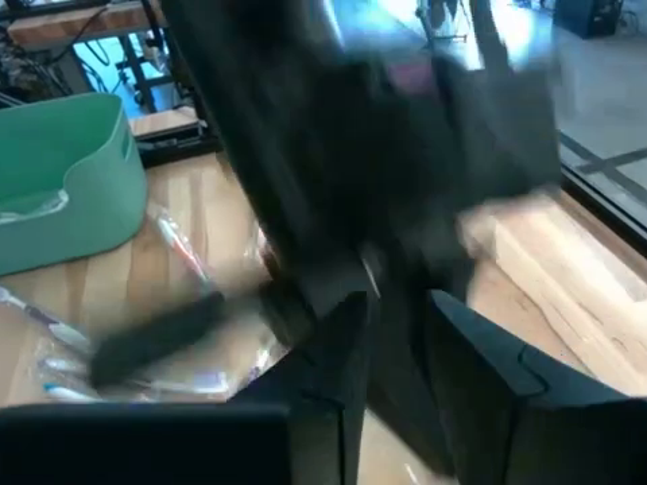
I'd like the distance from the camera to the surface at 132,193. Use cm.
approx. 52.0 centimeters
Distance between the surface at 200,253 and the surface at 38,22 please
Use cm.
approx. 134.5 centimeters
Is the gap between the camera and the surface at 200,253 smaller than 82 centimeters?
yes
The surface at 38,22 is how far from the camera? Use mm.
approx. 1399 millimeters
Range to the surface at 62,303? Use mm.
approx. 468 millimeters
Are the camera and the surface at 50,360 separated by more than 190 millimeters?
yes
